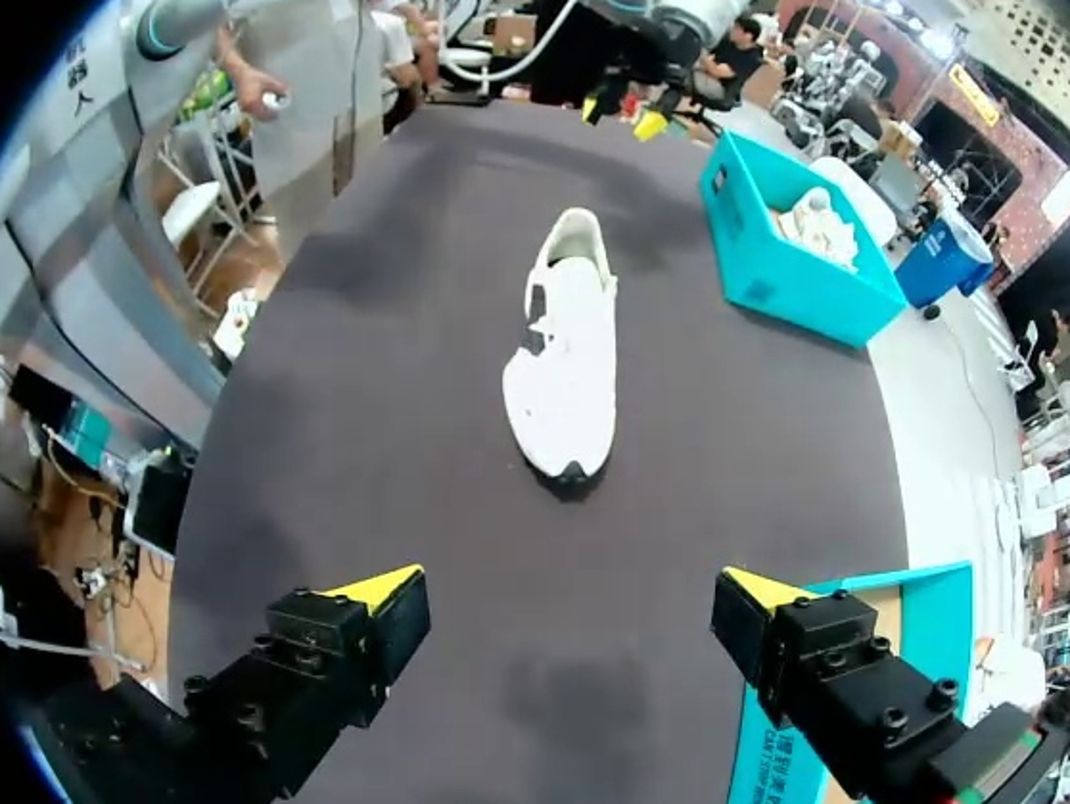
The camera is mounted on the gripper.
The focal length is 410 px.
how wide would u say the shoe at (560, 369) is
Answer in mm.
It's about 88 mm across.
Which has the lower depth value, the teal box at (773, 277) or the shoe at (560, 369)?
It's the shoe.
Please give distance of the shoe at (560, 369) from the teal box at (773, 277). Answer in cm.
They're about 35.8 cm apart.
